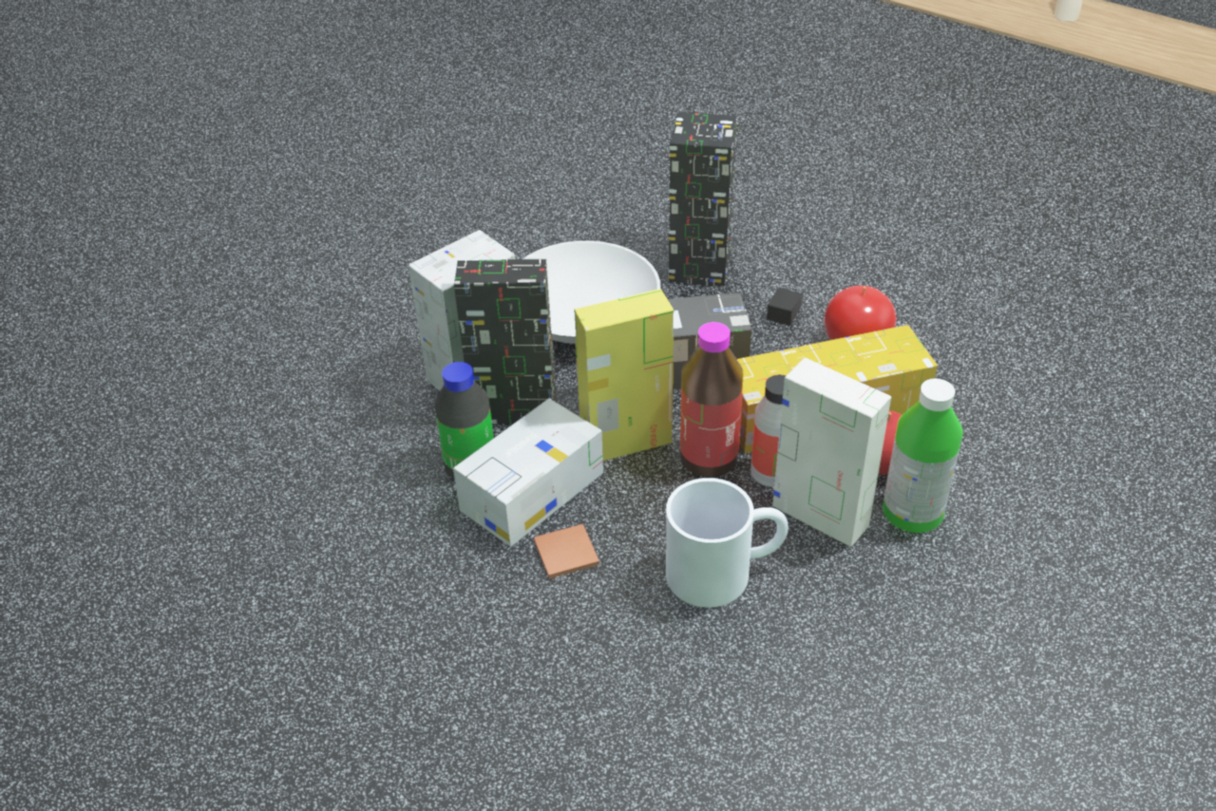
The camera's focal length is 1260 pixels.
### Let me know the depth of the bottle at (x=462, y=416). [m] No need to be exact.
Around 1.2 m.

### What distance separates the spot at pixel (x=403, y=238) from the camera? [m] No need to be exact.
About 1.6 m from the camera.

### How far apart are the box at (x=829, y=450) and the bottle at (x=462, y=416) in real space, point to point? [m] No need to be exact.
0.4 m

### How much distance separates the camera from the box at (x=829, y=450)? [m] No need to be exact.
It's roughly 1.2 m from the lens.

### Which one is closer to the lens, the spot at pixel (x=21, y=670) or the spot at pixel (x=915, y=287), in this image?
The spot at pixel (x=21, y=670) is the nearer one.

### is the spot at pixel (x=635, y=273) nearer to camera compared to the spot at pixel (x=642, y=417)
(yes/no)
No.

